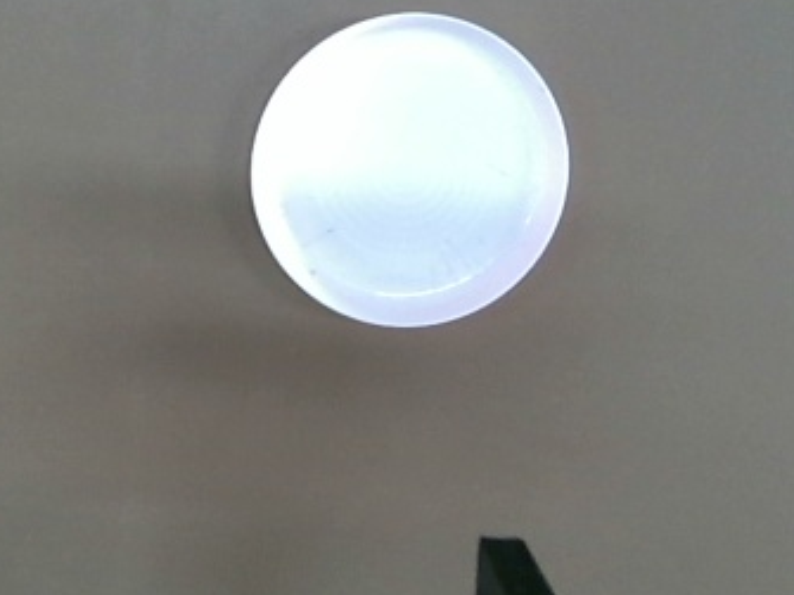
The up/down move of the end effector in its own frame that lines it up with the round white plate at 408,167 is 4.9 centimeters up.
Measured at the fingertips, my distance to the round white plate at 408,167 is 40.0 centimeters.
